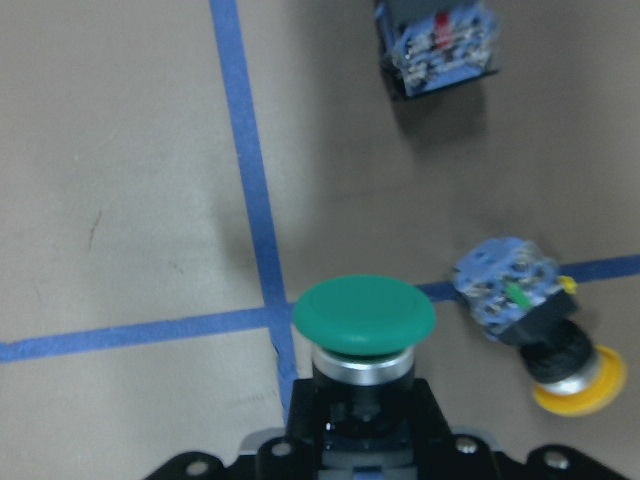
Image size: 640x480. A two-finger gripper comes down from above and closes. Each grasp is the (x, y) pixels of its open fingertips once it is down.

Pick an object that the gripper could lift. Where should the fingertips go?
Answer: [[469, 354], [574, 276]]

